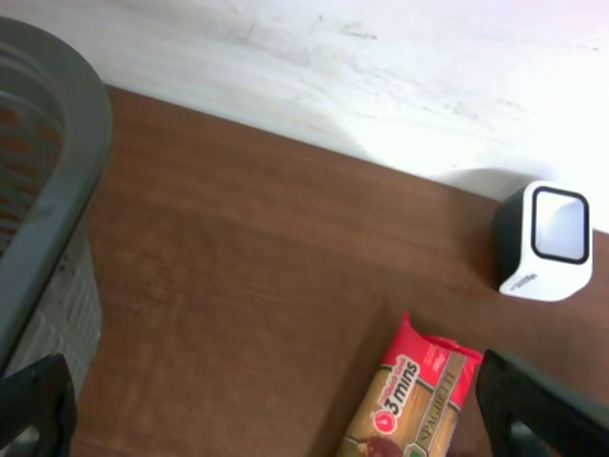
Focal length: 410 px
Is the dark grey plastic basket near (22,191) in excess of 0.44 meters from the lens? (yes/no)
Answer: No.
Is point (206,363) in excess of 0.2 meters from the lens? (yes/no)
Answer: Yes.
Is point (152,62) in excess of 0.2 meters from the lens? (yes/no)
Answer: Yes.
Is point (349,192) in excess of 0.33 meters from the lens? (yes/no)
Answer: Yes.
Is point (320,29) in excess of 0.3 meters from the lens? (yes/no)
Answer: Yes.
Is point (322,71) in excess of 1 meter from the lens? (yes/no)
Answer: No.
